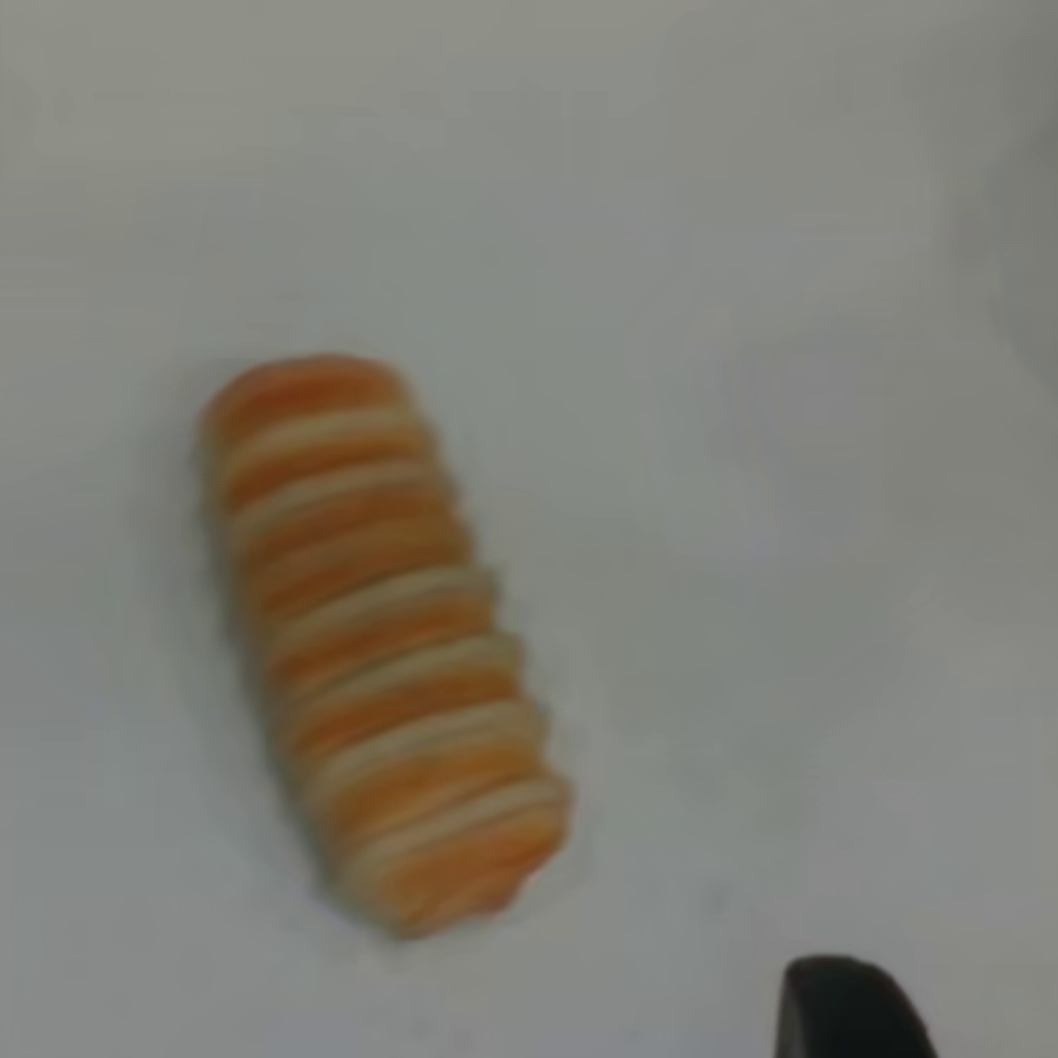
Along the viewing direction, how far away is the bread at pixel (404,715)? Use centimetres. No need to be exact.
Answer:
39
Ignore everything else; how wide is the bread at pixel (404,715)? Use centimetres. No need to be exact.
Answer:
6
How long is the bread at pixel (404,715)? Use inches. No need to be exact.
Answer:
6
